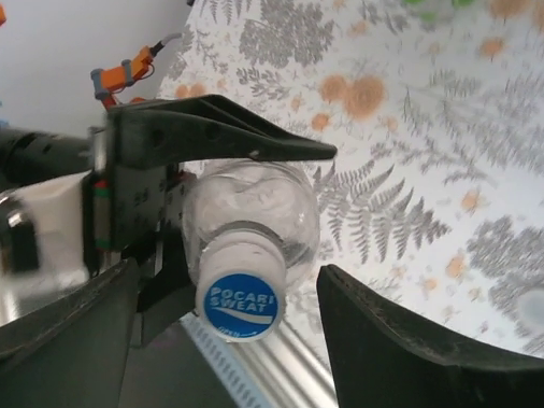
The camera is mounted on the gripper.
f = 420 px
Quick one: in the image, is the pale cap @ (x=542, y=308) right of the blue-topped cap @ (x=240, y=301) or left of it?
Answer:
Right.
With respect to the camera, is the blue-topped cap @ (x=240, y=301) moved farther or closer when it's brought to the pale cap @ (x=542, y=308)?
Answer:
Farther.
